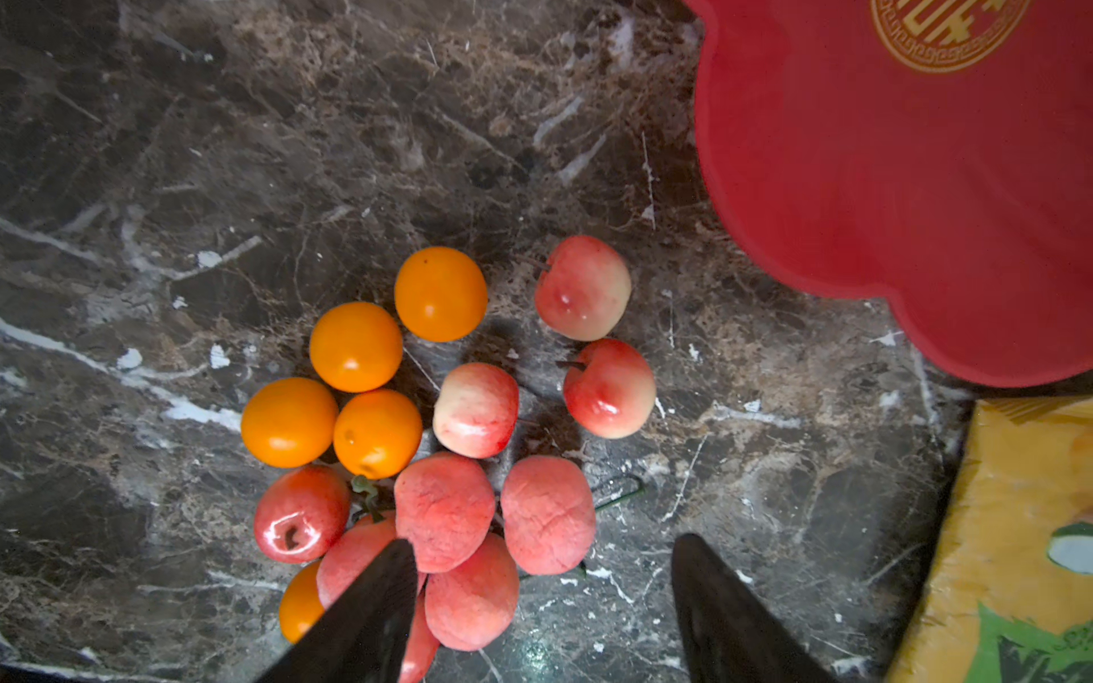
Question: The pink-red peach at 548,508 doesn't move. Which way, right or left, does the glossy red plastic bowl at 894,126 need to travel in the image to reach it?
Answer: left

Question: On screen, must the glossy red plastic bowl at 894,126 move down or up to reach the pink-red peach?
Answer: down

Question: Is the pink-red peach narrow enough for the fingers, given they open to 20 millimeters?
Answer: No.

